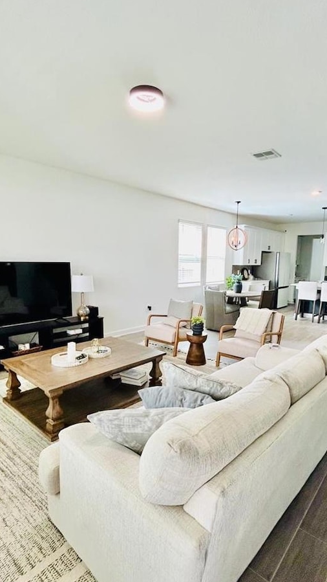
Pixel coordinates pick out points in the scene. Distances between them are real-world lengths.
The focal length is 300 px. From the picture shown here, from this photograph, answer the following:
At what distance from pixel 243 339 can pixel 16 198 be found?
3561 mm

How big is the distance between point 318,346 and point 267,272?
7.74 meters

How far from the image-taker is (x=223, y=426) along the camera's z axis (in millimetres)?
1022

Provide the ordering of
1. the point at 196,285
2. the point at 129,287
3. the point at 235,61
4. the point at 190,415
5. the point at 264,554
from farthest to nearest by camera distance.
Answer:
1. the point at 196,285
2. the point at 129,287
3. the point at 235,61
4. the point at 264,554
5. the point at 190,415

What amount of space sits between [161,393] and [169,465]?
633 mm

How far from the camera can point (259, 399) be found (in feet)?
4.05

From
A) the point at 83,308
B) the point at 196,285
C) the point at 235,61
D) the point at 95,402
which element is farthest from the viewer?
the point at 196,285

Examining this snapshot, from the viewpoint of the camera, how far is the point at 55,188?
15.2 ft

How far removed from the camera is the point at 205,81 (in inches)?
90.7

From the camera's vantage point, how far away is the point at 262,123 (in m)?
2.93

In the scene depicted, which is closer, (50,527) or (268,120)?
(50,527)

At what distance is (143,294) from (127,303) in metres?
0.47

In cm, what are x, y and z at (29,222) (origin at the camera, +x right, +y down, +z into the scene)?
(-187, -95, 438)

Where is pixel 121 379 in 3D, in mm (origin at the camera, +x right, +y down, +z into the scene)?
(-438, 942, 3188)

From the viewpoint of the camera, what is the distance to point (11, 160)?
4.17 metres

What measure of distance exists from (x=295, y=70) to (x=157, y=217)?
424 cm

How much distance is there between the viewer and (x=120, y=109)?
2.76 m

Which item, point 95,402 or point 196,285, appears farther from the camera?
point 196,285

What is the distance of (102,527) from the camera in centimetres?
114

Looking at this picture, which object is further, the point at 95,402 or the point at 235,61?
the point at 95,402

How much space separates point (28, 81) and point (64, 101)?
0.33 m

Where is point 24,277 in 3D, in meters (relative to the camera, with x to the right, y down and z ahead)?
(-1.84, -0.17, 4.11)

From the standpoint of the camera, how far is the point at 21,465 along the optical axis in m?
2.08
